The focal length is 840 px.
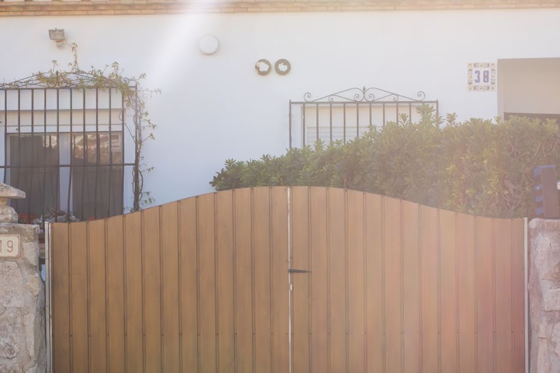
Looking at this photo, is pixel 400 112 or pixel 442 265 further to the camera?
pixel 400 112

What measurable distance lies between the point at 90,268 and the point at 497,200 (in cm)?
294

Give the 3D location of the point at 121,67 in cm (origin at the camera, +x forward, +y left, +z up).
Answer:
(944, 179, 133)

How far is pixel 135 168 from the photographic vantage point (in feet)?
30.2

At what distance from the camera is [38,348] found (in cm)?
561

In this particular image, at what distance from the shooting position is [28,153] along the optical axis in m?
9.53

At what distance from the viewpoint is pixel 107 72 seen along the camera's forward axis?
9.41m

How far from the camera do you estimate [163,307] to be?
19.1 feet

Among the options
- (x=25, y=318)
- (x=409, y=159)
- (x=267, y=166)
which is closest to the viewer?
(x=25, y=318)

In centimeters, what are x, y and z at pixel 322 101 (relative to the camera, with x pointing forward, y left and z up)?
(947, -48, 95)

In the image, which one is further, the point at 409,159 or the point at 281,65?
the point at 281,65

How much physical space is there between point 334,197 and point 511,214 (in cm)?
128

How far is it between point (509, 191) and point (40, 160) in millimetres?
5598

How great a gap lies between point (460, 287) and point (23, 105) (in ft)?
18.8

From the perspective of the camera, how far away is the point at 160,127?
372 inches

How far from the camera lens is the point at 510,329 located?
19.2 feet

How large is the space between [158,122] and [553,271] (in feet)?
16.9

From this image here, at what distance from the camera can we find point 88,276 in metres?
5.83

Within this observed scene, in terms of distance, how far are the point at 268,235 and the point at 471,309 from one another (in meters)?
1.51

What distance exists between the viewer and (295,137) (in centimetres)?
947

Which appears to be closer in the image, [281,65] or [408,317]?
[408,317]

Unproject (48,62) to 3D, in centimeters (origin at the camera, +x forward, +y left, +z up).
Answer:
(942, 260, 139)

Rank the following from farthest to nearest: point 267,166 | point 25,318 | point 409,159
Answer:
1. point 267,166
2. point 409,159
3. point 25,318
